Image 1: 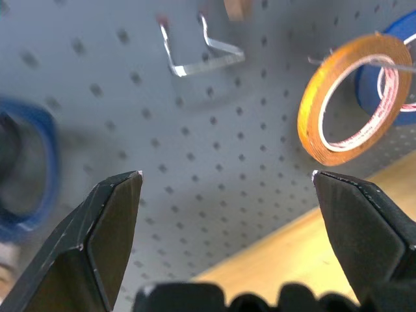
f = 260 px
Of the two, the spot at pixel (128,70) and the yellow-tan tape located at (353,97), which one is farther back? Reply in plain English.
Of the pair the spot at pixel (128,70) and the yellow-tan tape located at (353,97), the one farther out is the yellow-tan tape located at (353,97).
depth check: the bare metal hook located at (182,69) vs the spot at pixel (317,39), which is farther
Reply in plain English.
Comparing the spot at pixel (317,39) and the bare metal hook located at (182,69), the more distant object is the spot at pixel (317,39).
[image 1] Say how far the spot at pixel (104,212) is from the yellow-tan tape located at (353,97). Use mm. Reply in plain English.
Measured in 3D, the distance from the spot at pixel (104,212) to the yellow-tan tape located at (353,97) is 273 millimeters.
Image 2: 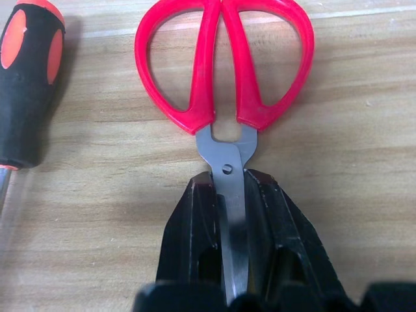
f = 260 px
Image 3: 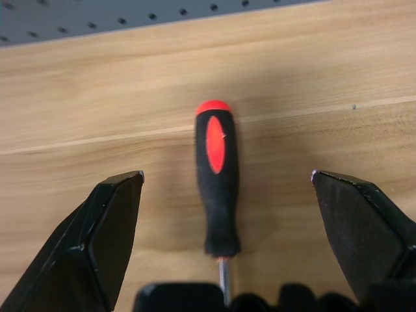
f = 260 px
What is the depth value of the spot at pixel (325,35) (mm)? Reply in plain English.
Measured from the camera, the spot at pixel (325,35) is 183 millimeters away.
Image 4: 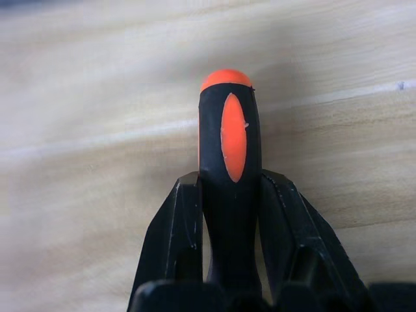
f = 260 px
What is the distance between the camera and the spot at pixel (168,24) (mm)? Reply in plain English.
The camera is separated from the spot at pixel (168,24) by 152 millimeters.
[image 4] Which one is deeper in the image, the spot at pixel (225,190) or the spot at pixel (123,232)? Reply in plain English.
Of the pair the spot at pixel (123,232) and the spot at pixel (225,190), the one farther out is the spot at pixel (123,232).
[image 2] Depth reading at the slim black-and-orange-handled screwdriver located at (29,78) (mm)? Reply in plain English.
The distance between the lens and the slim black-and-orange-handled screwdriver located at (29,78) is 112 millimeters.
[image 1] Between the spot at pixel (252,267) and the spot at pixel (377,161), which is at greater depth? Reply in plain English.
Of the two, the spot at pixel (252,267) and the spot at pixel (377,161), the farther is the spot at pixel (377,161).
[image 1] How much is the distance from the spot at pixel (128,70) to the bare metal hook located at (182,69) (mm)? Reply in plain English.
distance from the spot at pixel (128,70) to the bare metal hook located at (182,69) is roughly 36 millimeters
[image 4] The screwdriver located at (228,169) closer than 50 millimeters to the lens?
No
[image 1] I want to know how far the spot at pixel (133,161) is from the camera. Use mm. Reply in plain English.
Measured from the camera, the spot at pixel (133,161) is 191 millimeters away.
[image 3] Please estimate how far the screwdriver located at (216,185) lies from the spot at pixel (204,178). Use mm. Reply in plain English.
distance from the screwdriver located at (216,185) to the spot at pixel (204,178) is roughly 7 millimeters
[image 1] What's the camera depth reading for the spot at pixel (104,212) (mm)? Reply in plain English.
The spot at pixel (104,212) has a depth from the camera of 70 millimeters.
